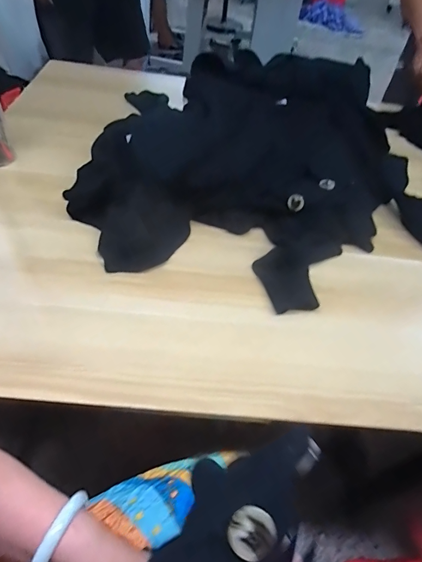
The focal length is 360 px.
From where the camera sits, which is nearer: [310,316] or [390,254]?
[310,316]

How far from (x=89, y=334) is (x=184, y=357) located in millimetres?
137

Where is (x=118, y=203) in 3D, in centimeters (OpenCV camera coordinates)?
(-16.1, -13.4, 61.9)

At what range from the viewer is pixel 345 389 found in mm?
477

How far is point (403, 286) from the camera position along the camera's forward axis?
23.97 inches

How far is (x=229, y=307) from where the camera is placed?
0.546 meters

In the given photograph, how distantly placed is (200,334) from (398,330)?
0.306 m

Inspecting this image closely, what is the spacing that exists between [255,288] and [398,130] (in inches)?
28.08

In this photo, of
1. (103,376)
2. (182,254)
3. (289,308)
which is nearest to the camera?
(103,376)

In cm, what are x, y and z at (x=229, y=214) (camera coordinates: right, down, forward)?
(3.2, -11.7, 63.4)

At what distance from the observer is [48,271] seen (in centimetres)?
55.1

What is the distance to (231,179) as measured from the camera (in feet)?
2.044

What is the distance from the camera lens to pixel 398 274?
2.050 ft

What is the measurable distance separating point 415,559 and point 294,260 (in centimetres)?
79.3

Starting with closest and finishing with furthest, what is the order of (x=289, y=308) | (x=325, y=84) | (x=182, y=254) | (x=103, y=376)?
1. (x=103, y=376)
2. (x=289, y=308)
3. (x=182, y=254)
4. (x=325, y=84)

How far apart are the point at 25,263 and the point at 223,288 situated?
30.8 cm

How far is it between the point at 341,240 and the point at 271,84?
31.3 centimetres

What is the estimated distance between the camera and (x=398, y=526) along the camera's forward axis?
2.850ft

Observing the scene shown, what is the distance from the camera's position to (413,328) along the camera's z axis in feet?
1.823

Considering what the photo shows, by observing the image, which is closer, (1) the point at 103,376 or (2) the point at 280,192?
(1) the point at 103,376

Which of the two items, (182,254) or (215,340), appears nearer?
(215,340)

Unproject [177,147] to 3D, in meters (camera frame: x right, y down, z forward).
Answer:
(-0.057, -0.228, 0.613)

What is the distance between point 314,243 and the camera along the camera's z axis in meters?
0.626
